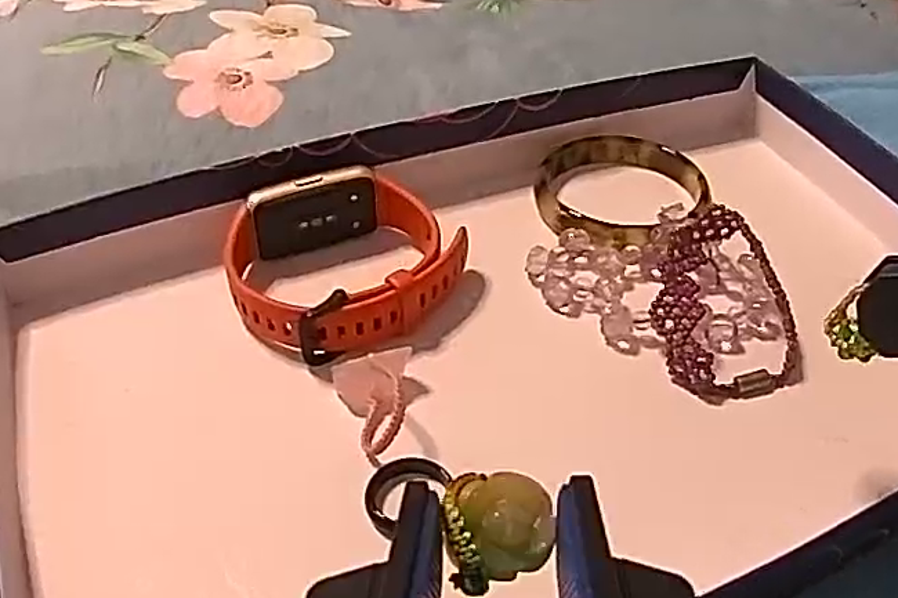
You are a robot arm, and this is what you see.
Taking x as the pixel column, increasing rightward, which object would argmax over x return: the orange watch or the green stone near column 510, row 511?
A) the orange watch
B) the green stone
B) the green stone
If the orange watch were stacked directly on top of the green stone, which way would the orange watch have to shift sideways in the image: left or right?
A) right
B) left
A) right
Taking the top-left corner as the origin, which would have the minimum y pixel coordinate, the orange watch or the green stone?
A) the orange watch
B) the green stone
A) the orange watch
At a constant speed, which of the orange watch or the green stone would the camera reach later if heading straight for it?
A) the orange watch
B) the green stone
A) the orange watch
